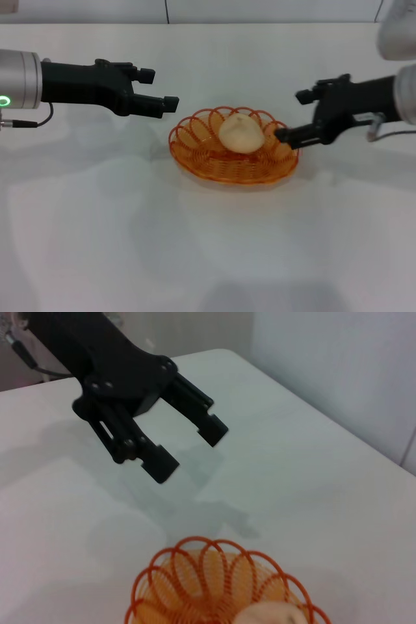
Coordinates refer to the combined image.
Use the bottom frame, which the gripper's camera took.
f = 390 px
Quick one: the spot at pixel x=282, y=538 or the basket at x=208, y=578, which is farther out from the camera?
The spot at pixel x=282, y=538
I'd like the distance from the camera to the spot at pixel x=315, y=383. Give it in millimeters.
~647 millimeters
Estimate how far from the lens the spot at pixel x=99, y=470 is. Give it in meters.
~0.493 meters
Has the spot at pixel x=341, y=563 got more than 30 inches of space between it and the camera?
No
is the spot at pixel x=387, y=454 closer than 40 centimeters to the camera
No
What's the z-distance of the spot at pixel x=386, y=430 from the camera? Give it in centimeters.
~54.6 centimeters
